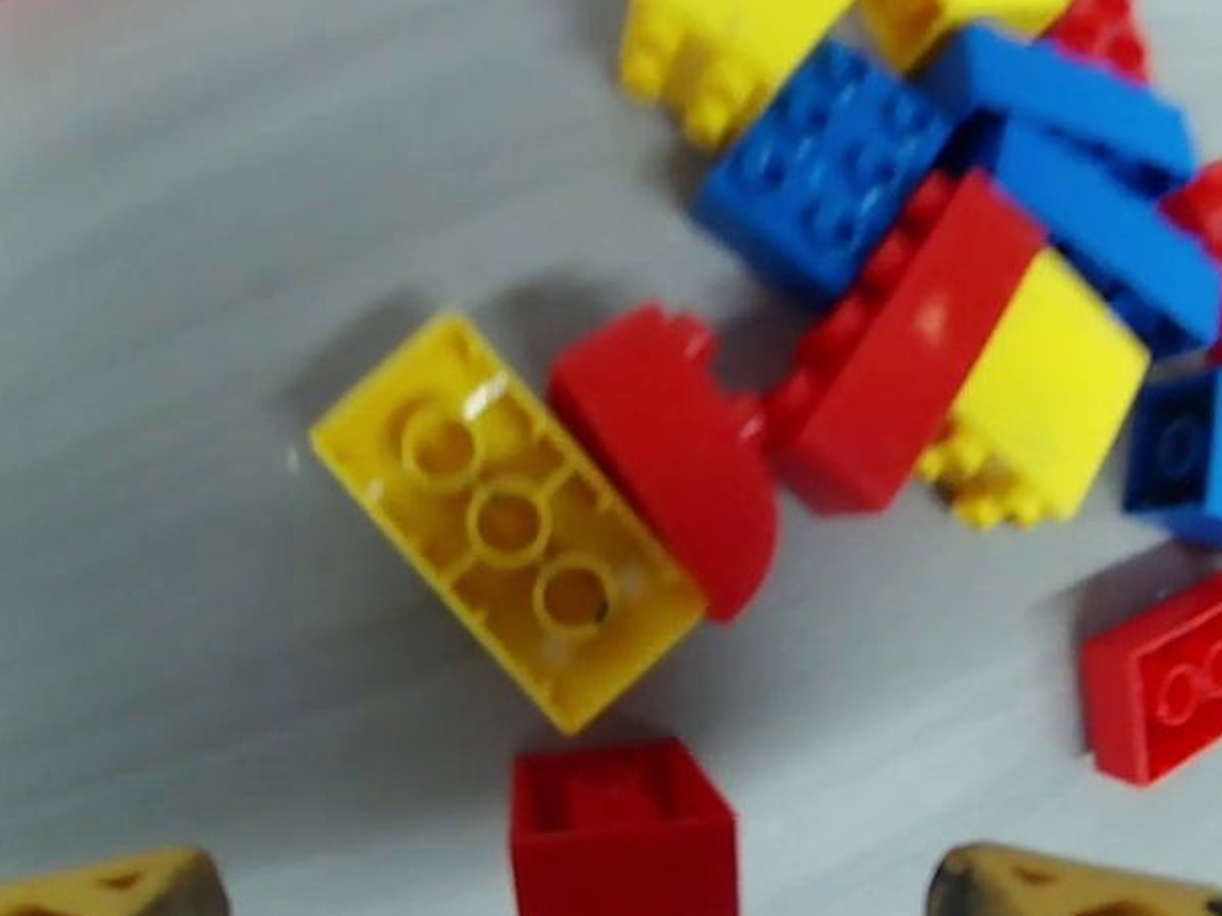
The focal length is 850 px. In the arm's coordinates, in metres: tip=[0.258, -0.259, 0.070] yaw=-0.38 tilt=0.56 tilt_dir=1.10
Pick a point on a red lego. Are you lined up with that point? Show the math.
Red lego: pixel (625, 860)
Going straight down, the gripper lands at: (568, 865)
Offset right in the picture ~ 0.008 m
Offset up in the picture ~ 0.001 m
Picture right, in the arm's axes = (cos(yaw), sin(yaw)) = (cos(-0.38), sin(-0.38)) = (0.929, -0.371)
Picture up, in the arm's axes = (-sin(yaw), cos(yaw)) = (0.371, 0.929)
Move = offset right * picture right + offset up * picture up = 0.008 * (0.929, -0.371) + 0.001 * (0.371, 0.929) = (0.008, -0.002) m
Target = tip + move = (0.258, -0.259) + (0.008, -0.002) = (0.266, -0.261) m
Length of the move = sqrt(0.008**2 + (-0.002)**2) = 0.008 m
Lined up (within 0.02 m)? 0.008 < 0.02, so yes
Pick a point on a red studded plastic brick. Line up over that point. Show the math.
Red studded plastic brick: pixel (1176, 675)
Going straight down, the gripper lands at: (568, 865)
Offset right in the picture ~ 0.134 m
Offset up in the picture ~ 0.015 m
Picture right, in the arm's axes = (cos(yaw), sin(yaw)) = (cos(-0.38), sin(-0.38)) = (0.929, -0.371)
Picture up, in the arm's axes = (-sin(yaw), cos(yaw)) = (0.371, 0.929)
Move = offset right * picture right + offset up * picture up = 0.134 * (0.929, -0.371) + 0.015 * (0.371, 0.929) = (0.130, -0.036) m
Target = tip + move = (0.258, -0.259) + (0.130, -0.036) = (0.388, -0.295) m
Length of the move = sqrt(0.130**2 + (-0.036)**2) = 0.135 m
Lined up already (within 0.02 m)? 0.135 >= 0.02, so no
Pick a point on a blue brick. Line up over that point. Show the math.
Blue brick: pixel (815, 181)
Going straight down, the gripper lands at: (568, 865)
Offset right in the picture ~ 0.047 m
Offset up in the picture ~ 0.110 m
Picture right, in the arm's axes = (cos(yaw), sin(yaw)) = (cos(-0.38), sin(-0.38)) = (0.929, -0.371)
Picture up, in the arm's axes = (-sin(yaw), cos(yaw)) = (0.371, 0.929)
Move = offset right * picture right + offset up * picture up = 0.047 * (0.929, -0.371) + 0.110 * (0.371, 0.929) = (0.084, 0.085) m
Target = tip + move = (0.258, -0.259) + (0.084, 0.085) = (0.342, -0.174) m
Length of the move = sqrt(0.084**2 + 0.085**2) = 0.120 m
Lined up already (within 0.02 m)? 0.120 >= 0.02, so no
